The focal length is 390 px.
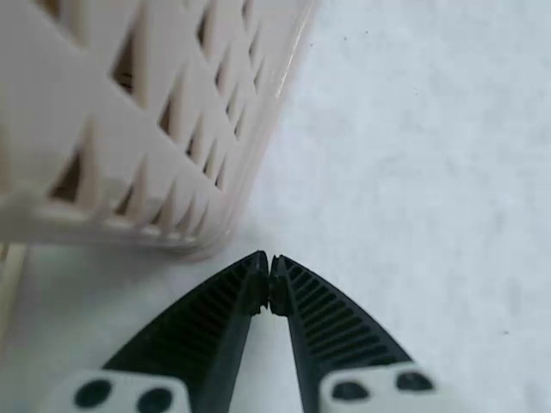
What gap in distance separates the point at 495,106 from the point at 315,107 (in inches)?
2.62

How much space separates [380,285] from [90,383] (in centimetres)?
9.5

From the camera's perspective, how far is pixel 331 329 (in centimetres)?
9.4

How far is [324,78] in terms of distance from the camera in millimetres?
145

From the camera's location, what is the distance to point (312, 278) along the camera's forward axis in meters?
0.113

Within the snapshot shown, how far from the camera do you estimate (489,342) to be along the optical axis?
13.5 cm

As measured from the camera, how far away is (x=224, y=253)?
13.8 cm

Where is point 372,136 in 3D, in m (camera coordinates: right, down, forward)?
(0.034, -0.026, 0.142)

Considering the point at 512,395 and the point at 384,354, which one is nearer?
the point at 384,354

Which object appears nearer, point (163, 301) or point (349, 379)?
point (349, 379)

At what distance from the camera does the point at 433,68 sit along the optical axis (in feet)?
0.477

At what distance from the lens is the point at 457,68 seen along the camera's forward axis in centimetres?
14.6

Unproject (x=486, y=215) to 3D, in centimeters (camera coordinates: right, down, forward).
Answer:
(7.4, 0.3, 14.0)

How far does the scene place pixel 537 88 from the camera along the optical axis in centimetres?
14.5

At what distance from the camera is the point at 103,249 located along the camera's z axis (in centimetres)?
13.7

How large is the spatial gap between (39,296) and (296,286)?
92 mm

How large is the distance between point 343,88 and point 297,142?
0.088 ft

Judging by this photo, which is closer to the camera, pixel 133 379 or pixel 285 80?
pixel 133 379

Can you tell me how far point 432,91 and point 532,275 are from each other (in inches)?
2.96

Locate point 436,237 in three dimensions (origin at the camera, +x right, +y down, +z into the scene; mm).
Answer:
(56, 11, 139)

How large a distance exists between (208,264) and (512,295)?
0.108 m
